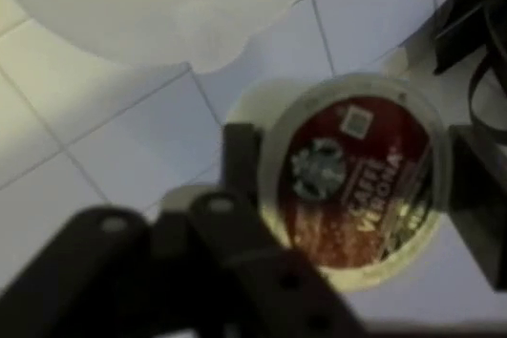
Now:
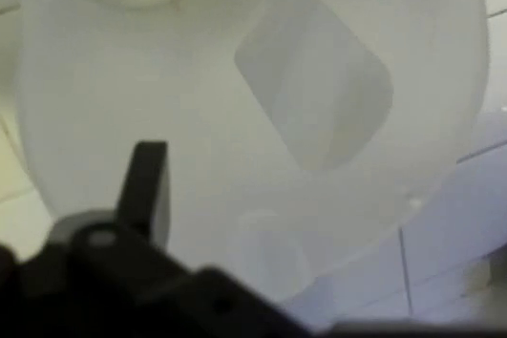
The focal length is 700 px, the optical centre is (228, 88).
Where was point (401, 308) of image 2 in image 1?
hidden
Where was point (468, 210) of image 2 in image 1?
[380, 3]
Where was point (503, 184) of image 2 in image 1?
out of view
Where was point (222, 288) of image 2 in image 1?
on the gripper
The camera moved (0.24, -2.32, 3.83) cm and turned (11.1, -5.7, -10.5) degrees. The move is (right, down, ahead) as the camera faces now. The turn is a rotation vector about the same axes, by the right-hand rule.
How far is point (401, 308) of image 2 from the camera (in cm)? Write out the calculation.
In image 1: hidden, so can't triangulate
Depth ~ 57.6 cm
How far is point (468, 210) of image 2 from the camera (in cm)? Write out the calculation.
In image 1: (380, 3)
Lens distortion: small
With the camera's turn undone = (380, 3) rotated by (-11.1, 5.7, 10.5) degrees = (455, 174)
Disparity in y = 174 - 210 = -36 px
Pixels from centre = 174 - 88 = 86 px
Depth = (focal length * move down - pixels from centre * move ahead) / disparity = (700 * (-2.32) - 86 * 3.83) / (-36) = (-1624 - 329.38) / (-36) = -1953.38 / (-36) = 54.3 cm
